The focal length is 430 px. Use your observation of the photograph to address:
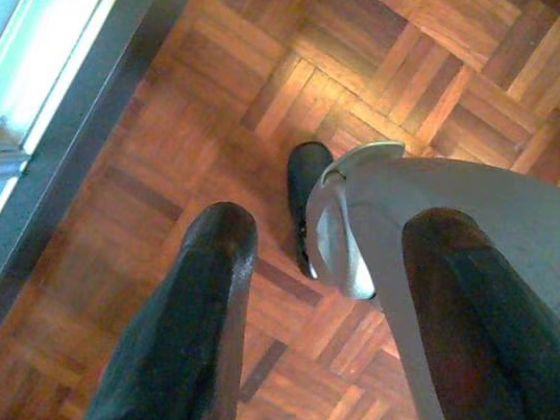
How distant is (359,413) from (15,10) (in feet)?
2.325

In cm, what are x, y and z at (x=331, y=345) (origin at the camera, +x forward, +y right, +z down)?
(66.9, 8.1, 21.3)

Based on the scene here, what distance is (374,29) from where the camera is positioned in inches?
22.89

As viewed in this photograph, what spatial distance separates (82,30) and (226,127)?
21.1cm

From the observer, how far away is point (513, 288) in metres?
0.067

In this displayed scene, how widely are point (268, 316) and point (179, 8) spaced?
18.03 inches

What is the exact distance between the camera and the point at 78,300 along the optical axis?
646 mm

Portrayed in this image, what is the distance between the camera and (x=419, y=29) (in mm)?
581

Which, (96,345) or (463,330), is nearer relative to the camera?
(463,330)

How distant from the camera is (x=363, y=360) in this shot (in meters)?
0.672

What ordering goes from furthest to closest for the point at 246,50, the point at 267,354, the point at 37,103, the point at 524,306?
1. the point at 267,354
2. the point at 246,50
3. the point at 37,103
4. the point at 524,306

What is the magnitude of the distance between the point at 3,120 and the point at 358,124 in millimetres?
435

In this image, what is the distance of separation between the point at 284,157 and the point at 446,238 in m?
0.539

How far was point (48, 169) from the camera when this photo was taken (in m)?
0.543

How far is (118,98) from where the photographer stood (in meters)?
0.574

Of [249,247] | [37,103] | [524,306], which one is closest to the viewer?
[524,306]

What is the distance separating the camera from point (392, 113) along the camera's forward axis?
60.5 centimetres

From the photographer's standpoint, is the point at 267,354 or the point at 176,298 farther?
the point at 267,354

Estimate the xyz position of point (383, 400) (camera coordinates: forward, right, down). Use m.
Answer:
(0.687, 0.168, 0.311)

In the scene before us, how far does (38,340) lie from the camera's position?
657mm

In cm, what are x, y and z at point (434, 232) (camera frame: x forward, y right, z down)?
(8.7, 3.2, 0.5)

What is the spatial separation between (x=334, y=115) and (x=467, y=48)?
0.212 metres

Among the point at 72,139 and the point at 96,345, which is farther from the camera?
the point at 96,345
